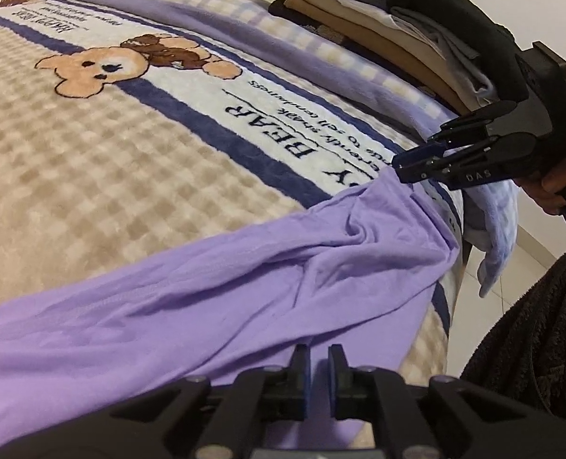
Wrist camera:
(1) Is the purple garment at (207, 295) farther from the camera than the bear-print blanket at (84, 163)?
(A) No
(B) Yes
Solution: (A) No
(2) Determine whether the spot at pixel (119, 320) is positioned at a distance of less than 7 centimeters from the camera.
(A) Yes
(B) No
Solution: (B) No
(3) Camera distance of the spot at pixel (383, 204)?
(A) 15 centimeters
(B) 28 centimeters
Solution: (B) 28 centimeters
